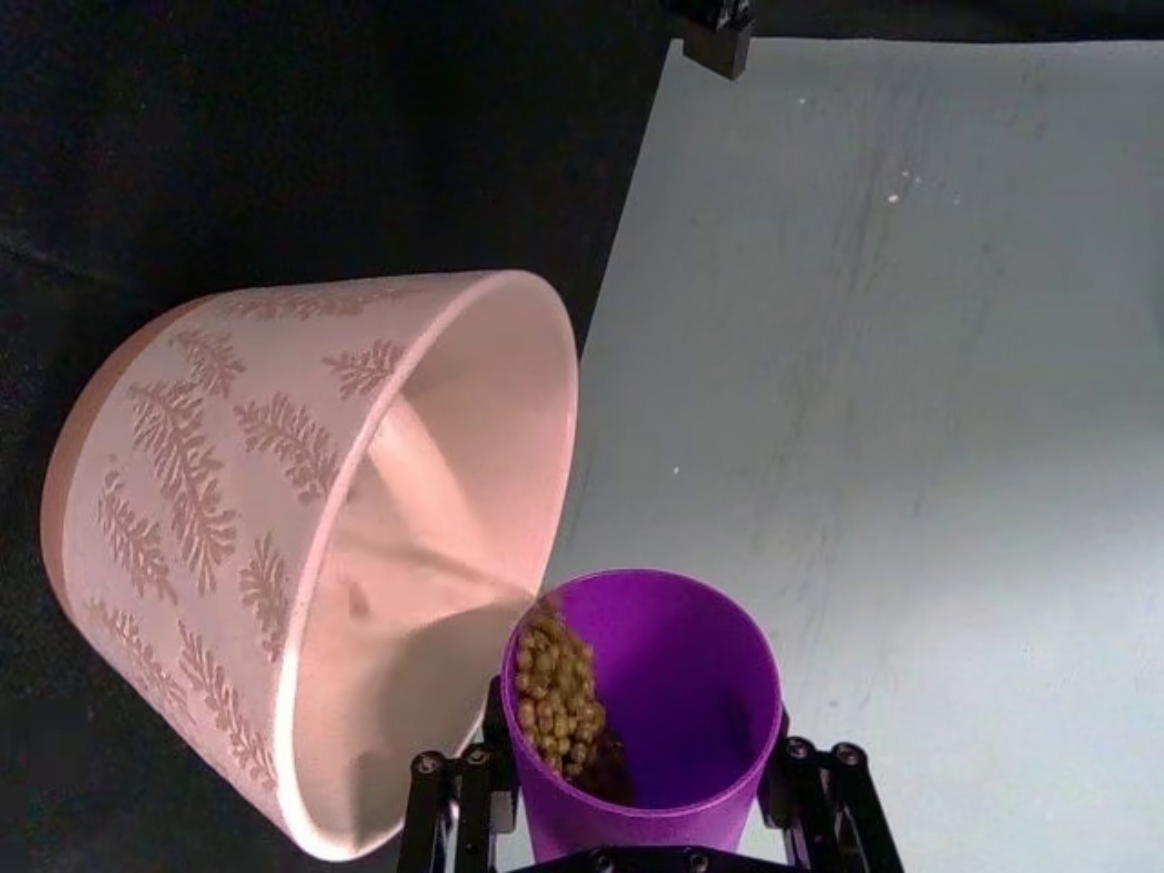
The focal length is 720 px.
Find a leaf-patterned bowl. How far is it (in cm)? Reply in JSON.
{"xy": [239, 528], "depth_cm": 11.5}
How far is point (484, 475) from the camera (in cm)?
22.7
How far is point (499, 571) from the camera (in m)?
0.228
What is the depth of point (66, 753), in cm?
17.0
